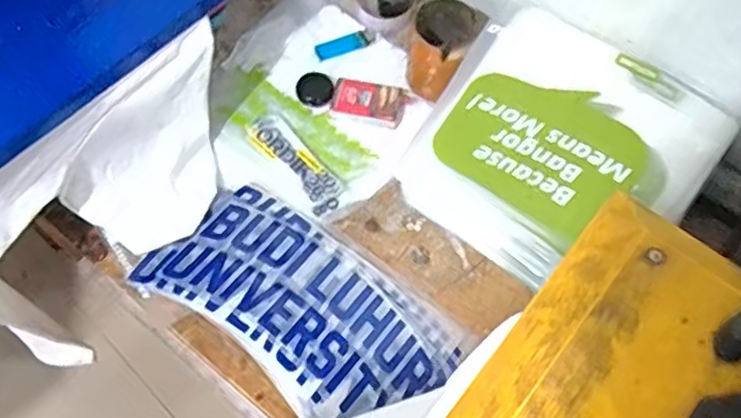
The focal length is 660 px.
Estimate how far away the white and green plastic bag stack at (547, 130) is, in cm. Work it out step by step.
Opposite edges: (455, 71), (680, 220)
Actual span ≈ 30.1 cm
Span in the image = sqrt((680 - 455)^2 + (220 - 71)^2) = 270 px
Distance = focal length * actual span / span in the image = 660 * 30.1 / 270 = 73.6 cm
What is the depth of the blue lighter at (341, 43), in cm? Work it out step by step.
Opposite edges: (315, 54), (376, 34)
Actual span ≈ 8.5 cm
Span in the image = sqrt((376 - 315)^2 + (54 - 34)^2) = 64 px
Distance = focal length * actual span / span in the image = 660 * 8.5 / 64 = 87.7 cm
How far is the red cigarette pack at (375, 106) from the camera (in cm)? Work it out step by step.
Opposite edges: (334, 90), (404, 110)
Actual span ≈ 9.1 cm
Span in the image = sqrt((404 - 334)^2 + (110 - 90)^2) = 73 px
Distance = focal length * actual span / span in the image = 660 * 9.1 / 73 = 82.3 cm
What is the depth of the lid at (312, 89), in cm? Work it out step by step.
Opposite edges: (295, 89), (334, 89)
Actual span ≈ 4.9 cm
Span in the image = 334 - 295 = 39 px
Distance = focal length * actual span / span in the image = 660 * 4.9 / 39 = 82.9 cm
